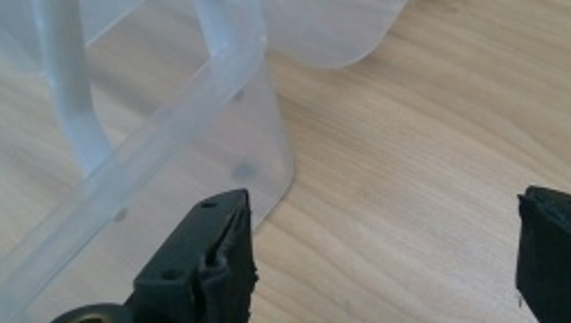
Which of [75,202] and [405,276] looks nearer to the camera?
[75,202]

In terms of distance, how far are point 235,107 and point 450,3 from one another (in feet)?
0.624

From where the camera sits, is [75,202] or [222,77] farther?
[222,77]

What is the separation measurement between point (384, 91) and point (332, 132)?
41mm

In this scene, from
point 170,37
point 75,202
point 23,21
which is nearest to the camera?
point 75,202

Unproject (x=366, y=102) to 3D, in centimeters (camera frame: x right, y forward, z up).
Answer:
(4.7, 28.3, 3.4)

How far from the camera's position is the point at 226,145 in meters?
0.210

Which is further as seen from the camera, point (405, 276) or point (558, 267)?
point (405, 276)

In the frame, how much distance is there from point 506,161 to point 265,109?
12.9 cm

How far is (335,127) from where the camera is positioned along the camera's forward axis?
0.907 ft

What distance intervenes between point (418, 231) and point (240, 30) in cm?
12.6

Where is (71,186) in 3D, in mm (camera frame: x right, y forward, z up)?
(-116, 284, -14)

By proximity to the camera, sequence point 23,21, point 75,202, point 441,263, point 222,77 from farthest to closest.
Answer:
point 23,21 → point 441,263 → point 222,77 → point 75,202

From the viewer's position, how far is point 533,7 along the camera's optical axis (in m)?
0.301

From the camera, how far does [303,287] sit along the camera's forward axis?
8.93 inches

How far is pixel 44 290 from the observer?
14.7cm

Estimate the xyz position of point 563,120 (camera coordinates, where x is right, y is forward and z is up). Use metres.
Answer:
(0.151, 0.251, 0.023)

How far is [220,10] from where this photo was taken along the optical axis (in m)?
0.171

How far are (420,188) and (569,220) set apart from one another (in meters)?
0.169

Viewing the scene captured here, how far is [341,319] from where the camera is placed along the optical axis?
215mm

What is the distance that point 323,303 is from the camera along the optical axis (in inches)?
8.69

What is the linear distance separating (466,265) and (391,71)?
12.8cm

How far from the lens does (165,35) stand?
34.4cm
